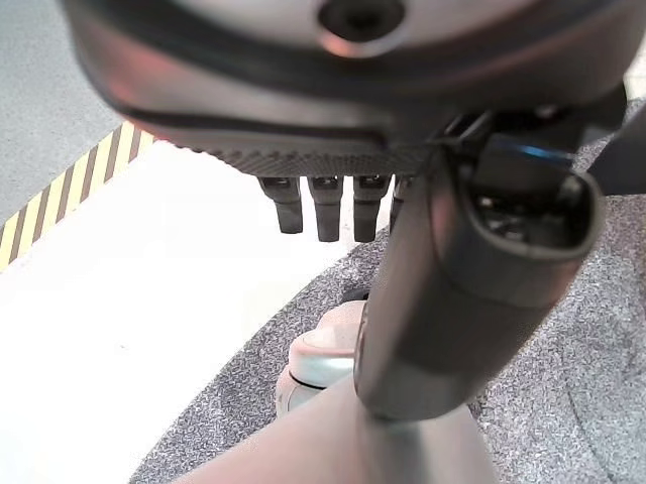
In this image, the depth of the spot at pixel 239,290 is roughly 50.7 centimetres.
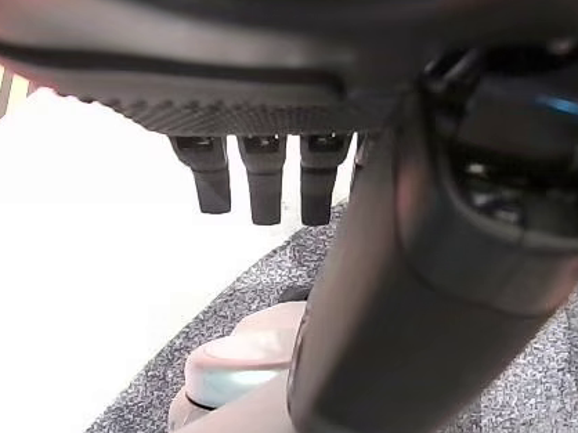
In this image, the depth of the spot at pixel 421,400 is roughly 6.4 centimetres.
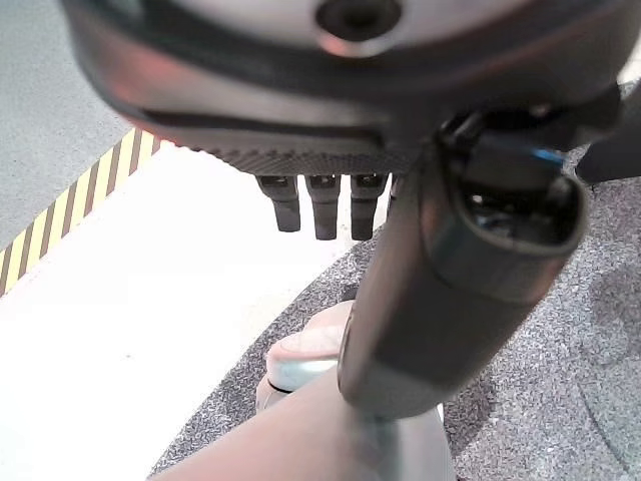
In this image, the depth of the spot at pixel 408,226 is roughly 5.0 centimetres.
